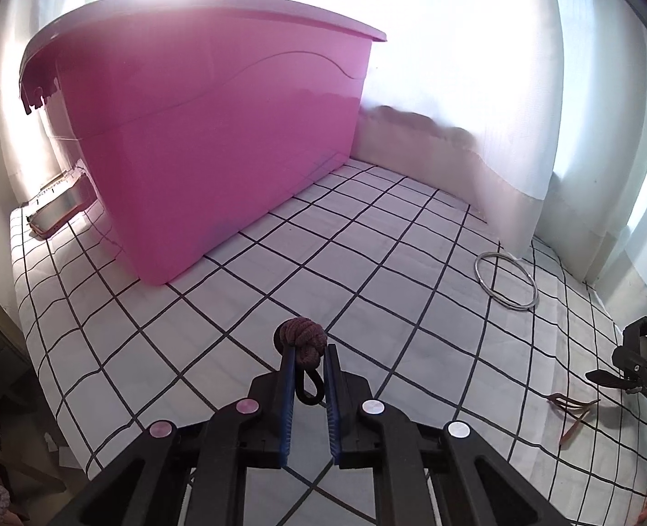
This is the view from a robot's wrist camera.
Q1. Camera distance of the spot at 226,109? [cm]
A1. 14.9 cm

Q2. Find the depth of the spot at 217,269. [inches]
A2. 7.9 in

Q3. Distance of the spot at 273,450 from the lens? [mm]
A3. 59 mm

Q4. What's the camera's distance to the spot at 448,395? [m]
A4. 0.139 m

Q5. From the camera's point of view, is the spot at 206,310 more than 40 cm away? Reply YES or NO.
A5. NO

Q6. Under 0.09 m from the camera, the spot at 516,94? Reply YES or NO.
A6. NO

